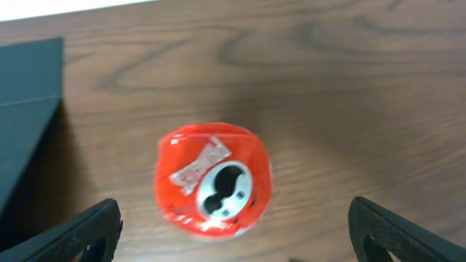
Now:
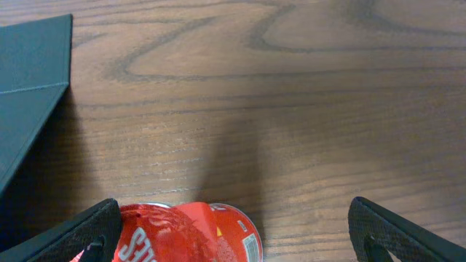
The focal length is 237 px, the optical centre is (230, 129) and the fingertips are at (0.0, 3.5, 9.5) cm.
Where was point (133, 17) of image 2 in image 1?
[117, 40]
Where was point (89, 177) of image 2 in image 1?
[84, 175]
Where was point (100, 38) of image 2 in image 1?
[89, 57]
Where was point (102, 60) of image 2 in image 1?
[91, 75]
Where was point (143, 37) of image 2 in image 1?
[126, 56]
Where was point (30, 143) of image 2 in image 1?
[33, 146]
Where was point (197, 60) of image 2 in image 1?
[174, 74]
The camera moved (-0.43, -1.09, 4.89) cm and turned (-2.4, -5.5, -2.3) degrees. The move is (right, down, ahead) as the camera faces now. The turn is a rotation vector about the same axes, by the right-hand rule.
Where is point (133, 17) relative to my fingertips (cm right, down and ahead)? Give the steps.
Same point in image 1: (117, 40)
Lens distortion: small
Corrected for the turn = (117, 40) rotated by (2.4, 5.5, 2.3) degrees = (146, 28)
Shift in x = 146 − 133 = 13 px
Pixels from centre = 146 − 230 = -84 px
Depth = (focal length × move right − pixels from centre × move ahead) ÷ shift = (237 × (-0.43) − (-84) × 4.89) ÷ 13 = (-101.91 − (-410.76)) ÷ 13 = 308.85 ÷ 13 = 23.8 cm
Right of the camera ≈ -9.9 cm
Down from the camera ≈ -11.4 cm
Offset = (right, down, depth) − fingertips = (-9.9, -11.4, 23.8) − (0.0, 3.5, 9.5) = (-9.9, -14.9, 14.3) cm
Is that point where the fingertips would close? no
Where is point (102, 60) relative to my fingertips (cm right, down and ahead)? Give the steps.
Same point in image 1: (91, 75)
Lens distortion: small
Corrected for the turn = (91, 75) rotated by (2.4, 5.5, 2.3) degrees = (121, 62)
Shift in x = 121 − 102 = 19 px
Pixels from centre = 121 − 230 = -109 px
Depth = (focal length × move right − pixels from centre × move ahead) ÷ shift = (237 × (-0.43) − (-109) × 4.89) ÷ 19 = (-101.91 − (-533.01)) ÷ 19 = 431.1 ÷ 19 = 22.7 cm
Right of the camera ≈ -12.4 cm
Down from the camera ≈ -6.8 cm
Offset = (right, down, depth) − fingertips = (-12.4, -6.8, 22.7) − (0.0, 3.5, 9.5) = (-12.4, -10.3, 13.2) cm
Is that point where the fingertips would close? no
